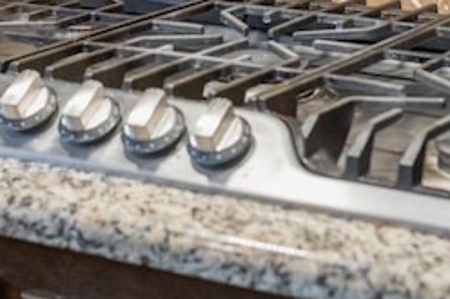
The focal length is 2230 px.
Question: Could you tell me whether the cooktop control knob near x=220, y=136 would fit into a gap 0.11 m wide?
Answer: yes

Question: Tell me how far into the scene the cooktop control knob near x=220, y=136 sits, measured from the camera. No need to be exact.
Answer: 1.8 m

